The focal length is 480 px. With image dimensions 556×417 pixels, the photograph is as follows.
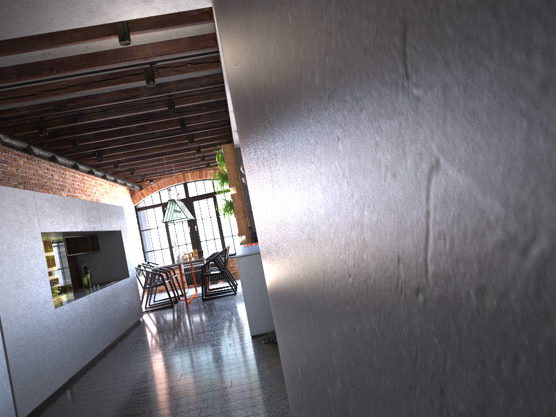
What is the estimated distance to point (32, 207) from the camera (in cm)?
434

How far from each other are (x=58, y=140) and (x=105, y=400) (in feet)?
12.8

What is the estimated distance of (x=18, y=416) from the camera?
347 cm

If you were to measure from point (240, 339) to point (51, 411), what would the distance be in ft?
6.01

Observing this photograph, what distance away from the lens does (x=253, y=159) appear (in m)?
1.23

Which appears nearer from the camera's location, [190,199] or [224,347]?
[224,347]

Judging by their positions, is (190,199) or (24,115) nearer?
(24,115)

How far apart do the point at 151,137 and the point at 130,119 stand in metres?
1.03

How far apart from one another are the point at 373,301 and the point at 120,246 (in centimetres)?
744

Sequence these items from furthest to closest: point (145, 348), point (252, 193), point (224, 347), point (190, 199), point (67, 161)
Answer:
point (190, 199), point (67, 161), point (145, 348), point (224, 347), point (252, 193)

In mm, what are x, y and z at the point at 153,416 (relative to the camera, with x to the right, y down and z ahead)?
(-814, 1346, 3161)

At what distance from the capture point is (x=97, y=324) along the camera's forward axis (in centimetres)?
545

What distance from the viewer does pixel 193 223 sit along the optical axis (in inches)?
446

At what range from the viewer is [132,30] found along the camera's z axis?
340 centimetres

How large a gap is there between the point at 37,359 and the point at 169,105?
289 cm

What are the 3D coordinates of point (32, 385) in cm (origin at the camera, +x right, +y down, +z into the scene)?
(-191, 135, 374)

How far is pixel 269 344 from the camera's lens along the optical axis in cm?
446

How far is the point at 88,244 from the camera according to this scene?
6.72m

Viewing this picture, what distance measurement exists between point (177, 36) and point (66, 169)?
440 cm

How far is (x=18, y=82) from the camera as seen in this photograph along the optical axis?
4214 mm

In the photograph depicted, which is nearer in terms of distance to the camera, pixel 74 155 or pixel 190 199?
pixel 74 155

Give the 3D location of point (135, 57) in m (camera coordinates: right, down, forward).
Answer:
(-1.16, -1.25, 3.91)

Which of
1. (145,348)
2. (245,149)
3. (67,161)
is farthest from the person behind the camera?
(67,161)
